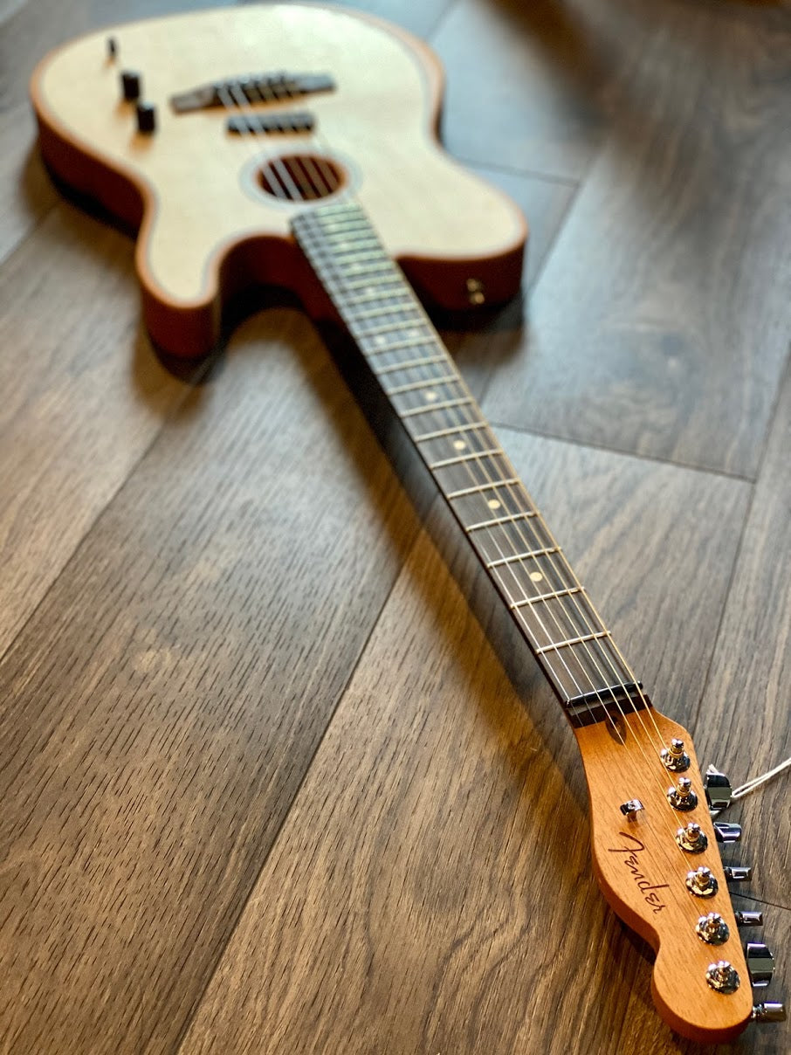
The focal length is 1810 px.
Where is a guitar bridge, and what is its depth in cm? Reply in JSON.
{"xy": [250, 90], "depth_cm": 134.7}
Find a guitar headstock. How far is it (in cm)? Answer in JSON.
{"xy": [670, 871], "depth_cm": 94.0}
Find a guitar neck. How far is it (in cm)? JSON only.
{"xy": [465, 465], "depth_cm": 109.9}
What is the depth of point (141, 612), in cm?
108.8
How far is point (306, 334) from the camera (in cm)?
125.6
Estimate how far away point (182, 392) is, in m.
1.212
